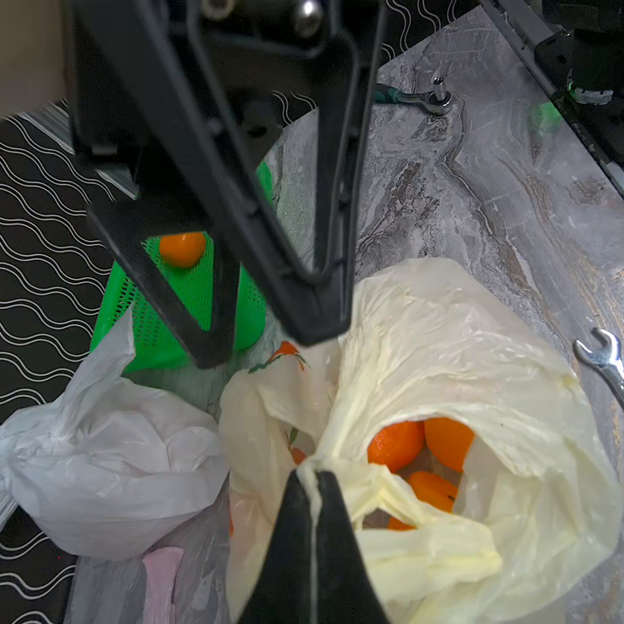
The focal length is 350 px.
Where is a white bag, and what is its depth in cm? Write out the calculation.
Location: (109, 462)
Endpoints: (0, 427), (119, 559)
Span in pixels = √((119 − 0)² + (559 − 427)²) = 178 px
Real span ≈ 17.1 cm
Depth = focal length × real span ÷ span in pixels = 350 × 17.1 ÷ 178 = 33.6 cm
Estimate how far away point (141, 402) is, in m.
0.374
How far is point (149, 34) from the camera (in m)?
0.062
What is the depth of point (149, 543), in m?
0.347
